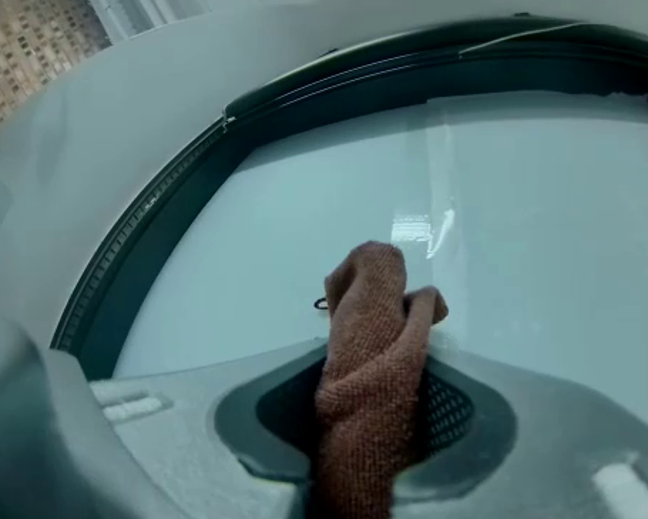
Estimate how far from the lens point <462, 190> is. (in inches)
5.8 inches
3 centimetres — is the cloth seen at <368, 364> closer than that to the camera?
No
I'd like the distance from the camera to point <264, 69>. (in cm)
54.5 centimetres
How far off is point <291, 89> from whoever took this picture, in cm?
31.9 centimetres
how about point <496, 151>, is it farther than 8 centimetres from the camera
Yes
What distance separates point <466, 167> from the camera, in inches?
6.2 inches
